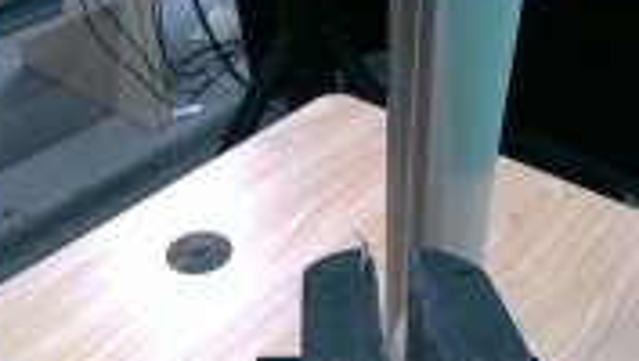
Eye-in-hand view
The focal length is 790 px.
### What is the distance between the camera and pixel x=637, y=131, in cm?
118.7

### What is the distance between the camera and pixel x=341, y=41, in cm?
157.3

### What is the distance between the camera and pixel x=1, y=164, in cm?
175.6

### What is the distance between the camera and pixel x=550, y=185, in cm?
63.1

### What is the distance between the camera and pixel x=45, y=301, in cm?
53.9

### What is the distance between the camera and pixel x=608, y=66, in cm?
117.6

